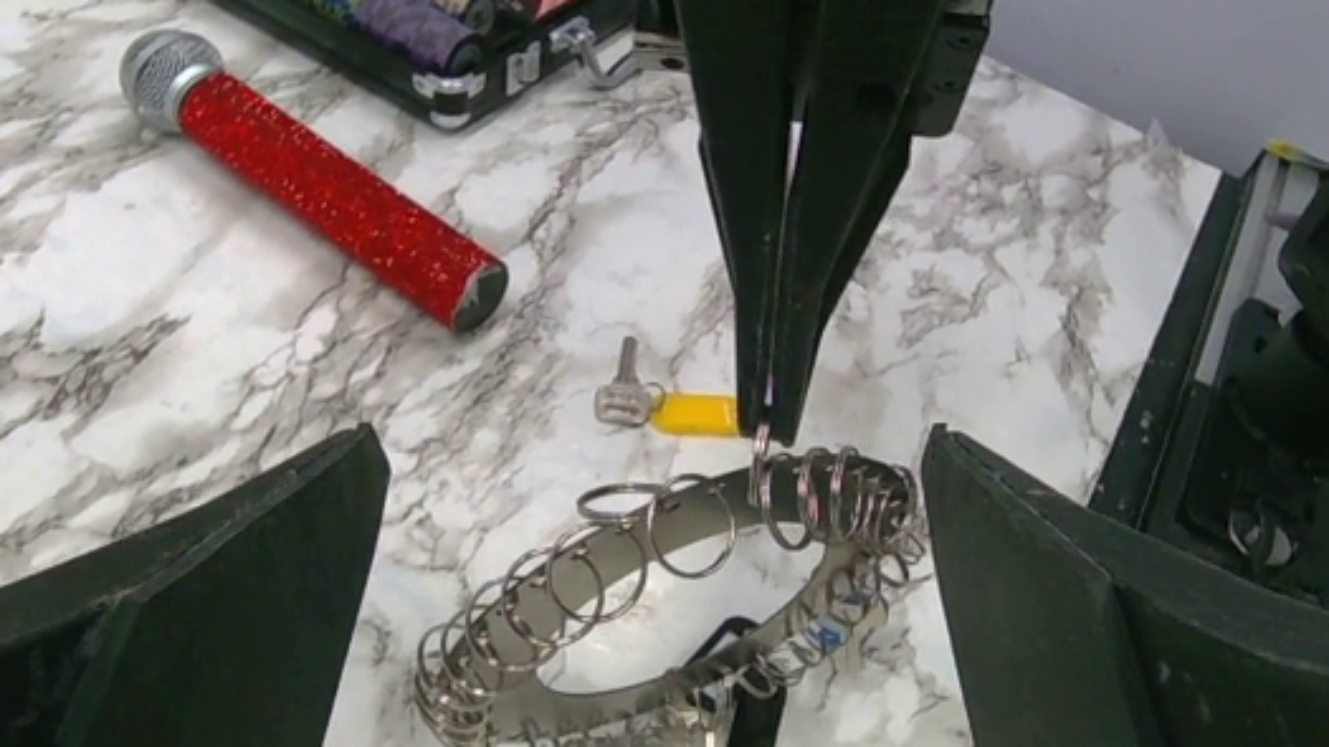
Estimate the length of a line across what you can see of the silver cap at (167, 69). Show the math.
Actual size ≈ 4.9 cm
Opposite edges: (136, 113), (193, 33)
Size in pixels = √((193 − 136)² + (113 − 33)²) = 98 px
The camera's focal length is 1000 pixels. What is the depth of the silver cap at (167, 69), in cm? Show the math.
Distance from the camera = focal length × actual size / size in pixels = 1000 × 4.9 / 98 = 50.0 cm
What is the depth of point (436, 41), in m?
0.542
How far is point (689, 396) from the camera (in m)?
0.460
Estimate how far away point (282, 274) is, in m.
0.464
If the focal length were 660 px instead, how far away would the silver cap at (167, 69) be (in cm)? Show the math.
Distance from the camera = focal length × actual size / size in pixels = 660 × 4.9 / 98 = 33.0 cm
